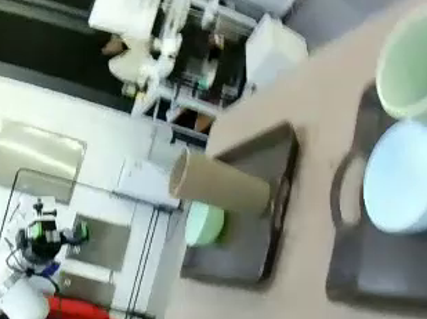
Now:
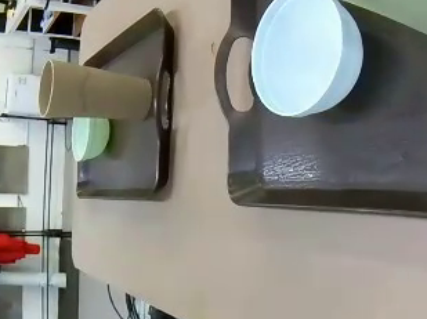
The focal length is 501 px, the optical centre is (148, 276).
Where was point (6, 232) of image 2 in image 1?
[92, 303]
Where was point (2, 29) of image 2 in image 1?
[129, 111]
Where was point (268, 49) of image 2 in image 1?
[379, 172]
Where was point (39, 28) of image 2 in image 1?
[164, 117]
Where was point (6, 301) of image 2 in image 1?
out of view
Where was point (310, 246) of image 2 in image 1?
out of view
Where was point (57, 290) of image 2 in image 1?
out of view
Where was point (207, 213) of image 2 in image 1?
[303, 309]
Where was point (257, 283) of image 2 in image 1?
out of view
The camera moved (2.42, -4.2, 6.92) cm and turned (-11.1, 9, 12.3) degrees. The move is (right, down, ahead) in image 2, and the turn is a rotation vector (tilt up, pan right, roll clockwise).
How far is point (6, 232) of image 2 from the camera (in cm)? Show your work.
Same point in image 1: (92, 303)
Lens distortion: too large to triangulate
Depth by eye ≈ 431.7 cm
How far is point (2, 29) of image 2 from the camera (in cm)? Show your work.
Same point in image 1: (129, 111)
Lens distortion: too large to triangulate
Depth by eye ≈ 395.7 cm
